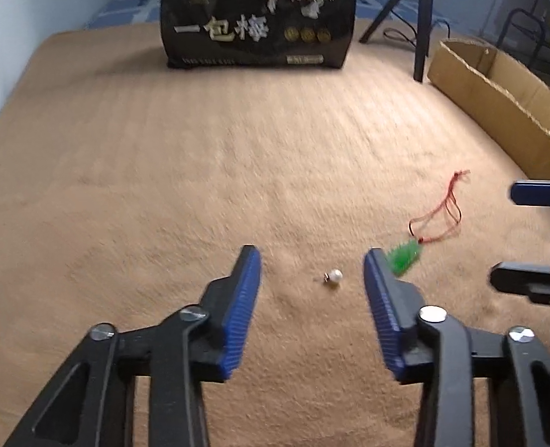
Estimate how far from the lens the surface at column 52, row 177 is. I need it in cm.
Approximately 22.6 cm.

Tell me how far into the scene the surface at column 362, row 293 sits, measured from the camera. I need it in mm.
The camera is 195 mm from the surface at column 362, row 293.

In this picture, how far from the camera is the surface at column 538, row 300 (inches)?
4.1 in.

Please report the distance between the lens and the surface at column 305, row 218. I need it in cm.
Approximately 22.5 cm.

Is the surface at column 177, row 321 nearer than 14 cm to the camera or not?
yes

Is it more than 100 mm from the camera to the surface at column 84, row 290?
yes

